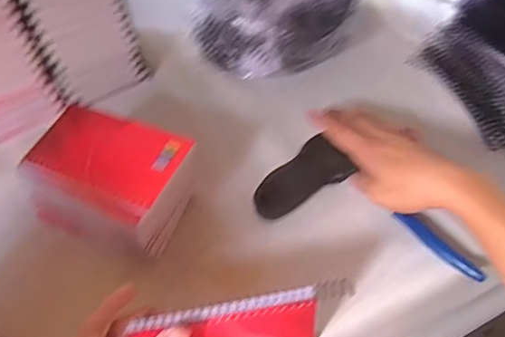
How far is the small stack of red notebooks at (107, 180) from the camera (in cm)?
45.6
